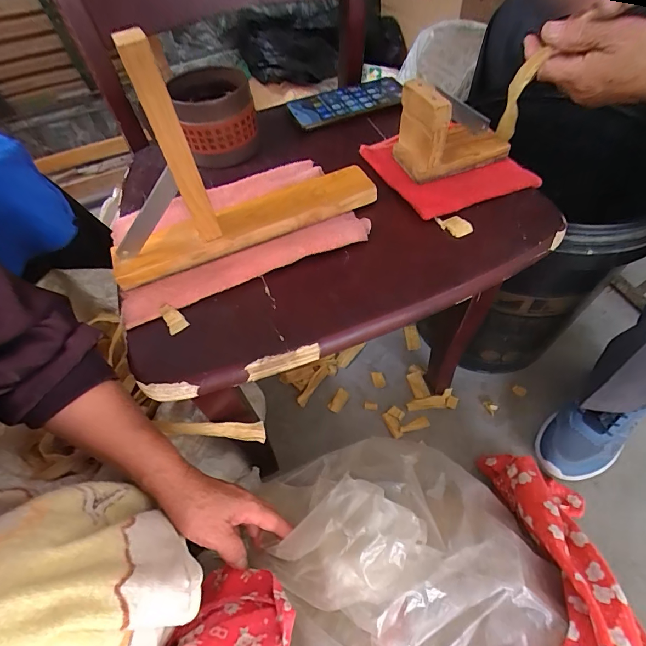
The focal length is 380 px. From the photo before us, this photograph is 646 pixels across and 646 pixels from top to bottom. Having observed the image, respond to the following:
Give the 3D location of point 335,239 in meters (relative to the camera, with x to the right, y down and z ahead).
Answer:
(0.012, -0.079, 0.362)

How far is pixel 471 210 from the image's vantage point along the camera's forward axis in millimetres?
391

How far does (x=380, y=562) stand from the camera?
1.138 ft

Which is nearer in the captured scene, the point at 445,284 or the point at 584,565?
the point at 445,284

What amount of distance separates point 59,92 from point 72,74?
72 mm

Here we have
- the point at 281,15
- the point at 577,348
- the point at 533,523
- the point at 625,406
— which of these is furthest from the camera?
the point at 281,15

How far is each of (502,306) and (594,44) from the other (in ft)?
1.032

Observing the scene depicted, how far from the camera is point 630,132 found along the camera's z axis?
552 millimetres

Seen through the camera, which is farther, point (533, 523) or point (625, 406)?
point (625, 406)

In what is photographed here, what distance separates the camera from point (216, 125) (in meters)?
0.426

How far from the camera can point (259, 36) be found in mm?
981

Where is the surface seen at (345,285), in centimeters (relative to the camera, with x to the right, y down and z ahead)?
(2.0, -3.3, 34.5)

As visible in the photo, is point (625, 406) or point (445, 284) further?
point (625, 406)

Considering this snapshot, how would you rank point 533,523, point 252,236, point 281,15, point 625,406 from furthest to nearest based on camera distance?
1. point 281,15
2. point 625,406
3. point 533,523
4. point 252,236

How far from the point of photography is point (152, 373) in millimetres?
307

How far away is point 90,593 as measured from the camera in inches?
8.95

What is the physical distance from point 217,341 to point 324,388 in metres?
0.465

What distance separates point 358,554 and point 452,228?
1.036ft

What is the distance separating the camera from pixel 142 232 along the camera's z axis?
0.343m

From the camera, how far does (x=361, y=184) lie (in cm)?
38.9

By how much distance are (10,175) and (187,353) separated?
362mm

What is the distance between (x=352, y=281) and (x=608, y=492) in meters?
0.616

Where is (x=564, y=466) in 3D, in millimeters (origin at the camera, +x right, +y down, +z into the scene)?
(390, 232, 623)
